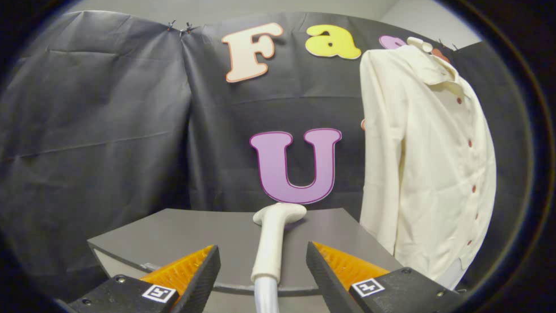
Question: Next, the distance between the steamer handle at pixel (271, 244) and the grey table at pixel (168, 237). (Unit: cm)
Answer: 22.1 cm

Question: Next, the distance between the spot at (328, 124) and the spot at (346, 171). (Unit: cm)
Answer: 20.9 cm

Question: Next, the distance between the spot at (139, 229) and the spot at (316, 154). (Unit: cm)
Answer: 61.3 cm

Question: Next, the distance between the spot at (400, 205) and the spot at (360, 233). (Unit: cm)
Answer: 9.8 cm

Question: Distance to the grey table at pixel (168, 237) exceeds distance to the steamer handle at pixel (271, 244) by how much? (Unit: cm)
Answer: 6.8 cm

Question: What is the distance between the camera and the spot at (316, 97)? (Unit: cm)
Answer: 66.3 cm

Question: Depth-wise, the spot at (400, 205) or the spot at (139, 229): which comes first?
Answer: The spot at (400, 205)

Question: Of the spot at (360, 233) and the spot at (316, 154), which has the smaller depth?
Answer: The spot at (360, 233)

